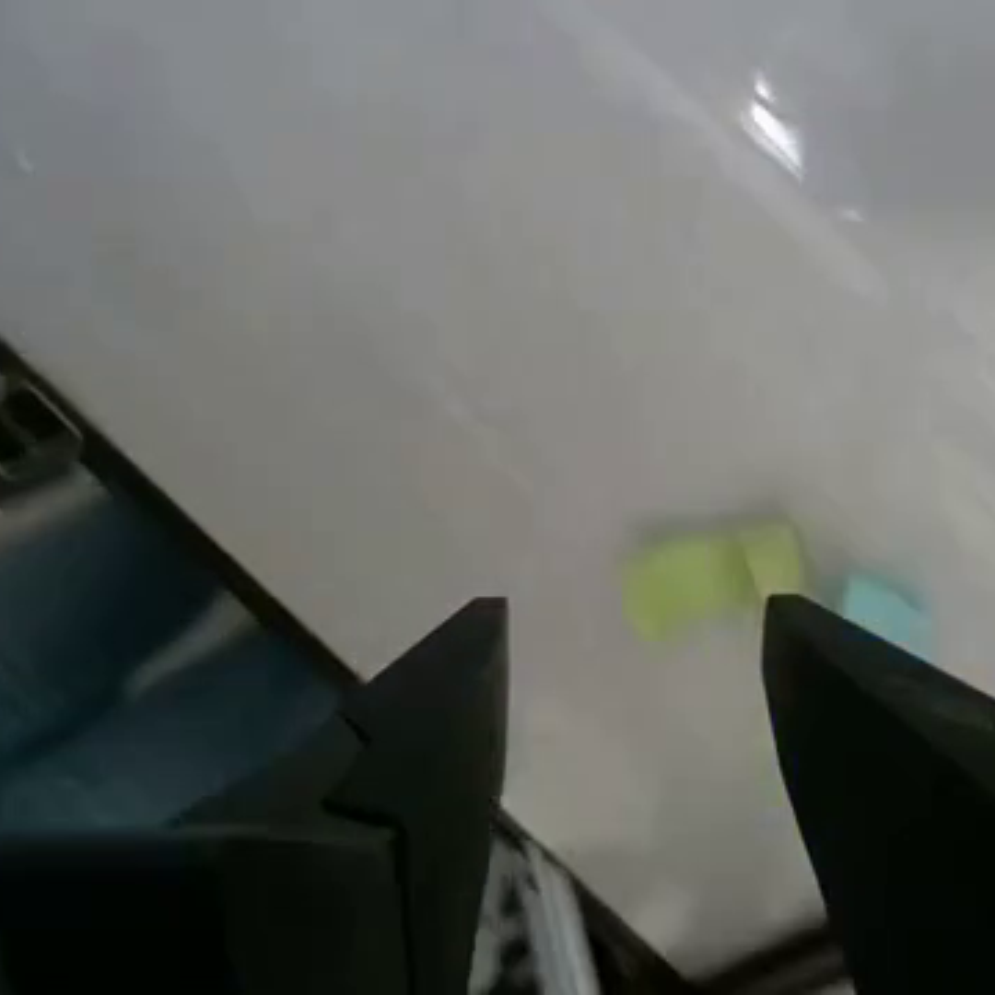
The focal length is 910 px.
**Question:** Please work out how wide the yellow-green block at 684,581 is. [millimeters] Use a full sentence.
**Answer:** Edge to edge, the yellow-green block at 684,581 spans 32 millimeters.

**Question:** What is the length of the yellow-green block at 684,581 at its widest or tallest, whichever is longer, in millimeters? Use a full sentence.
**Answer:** The estimated length of the yellow-green block at 684,581 is 47 millimeters.

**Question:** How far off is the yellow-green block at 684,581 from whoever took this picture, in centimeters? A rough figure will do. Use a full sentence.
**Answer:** The yellow-green block at 684,581 is at a depth of 33 centimeters.

